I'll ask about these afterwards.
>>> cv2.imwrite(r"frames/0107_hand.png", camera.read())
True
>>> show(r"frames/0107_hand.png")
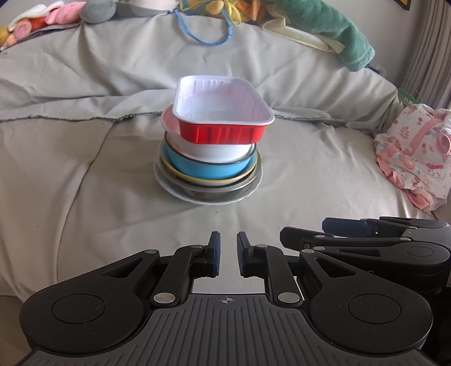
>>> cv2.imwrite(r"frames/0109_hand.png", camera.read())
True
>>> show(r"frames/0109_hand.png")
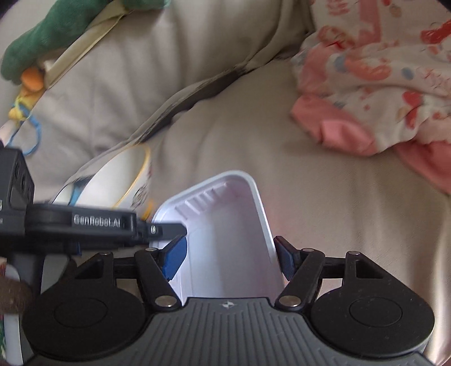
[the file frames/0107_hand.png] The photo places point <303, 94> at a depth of 26.7 inches.
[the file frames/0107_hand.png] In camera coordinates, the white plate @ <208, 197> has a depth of 12.8 inches.
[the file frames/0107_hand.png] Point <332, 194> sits 18.1 inches from the camera.
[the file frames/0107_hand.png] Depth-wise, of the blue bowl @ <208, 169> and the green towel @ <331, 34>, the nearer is the blue bowl.
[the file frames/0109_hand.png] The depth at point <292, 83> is 12.4 inches.
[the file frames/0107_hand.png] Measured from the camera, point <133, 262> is 3.2 inches away.
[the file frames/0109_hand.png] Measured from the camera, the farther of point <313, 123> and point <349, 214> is point <313, 123>.
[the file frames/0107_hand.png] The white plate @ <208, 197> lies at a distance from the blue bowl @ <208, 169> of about 1.8 inches.
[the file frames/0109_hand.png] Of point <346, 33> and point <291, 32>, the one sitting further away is point <291, 32>.
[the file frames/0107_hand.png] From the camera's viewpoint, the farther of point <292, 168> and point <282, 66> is point <282, 66>.
